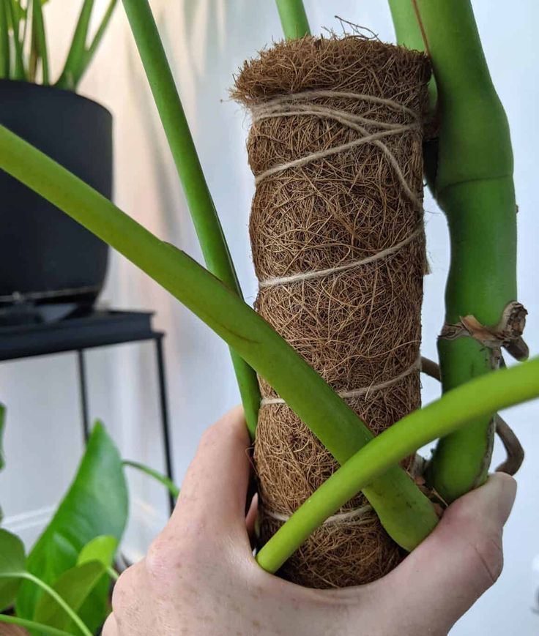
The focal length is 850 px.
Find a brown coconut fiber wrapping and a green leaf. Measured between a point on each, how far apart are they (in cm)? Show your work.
Brown coconut fiber wrapping: at (330, 238), depth ~ 30.6 cm
Green leaf: at (79, 517), depth ~ 51.0 cm
Offset in the image plane ~ 20.1 cm
Depth offset = 51.0 - 30.6 = 20.4 cm
Total distance = sqrt(offset in the image plane**2 + depth offset**2) = sqrt(20.1**2 + 20.4**2) = 28.6 cm
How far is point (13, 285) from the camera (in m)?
0.615
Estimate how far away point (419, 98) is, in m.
0.306
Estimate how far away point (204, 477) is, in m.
0.335
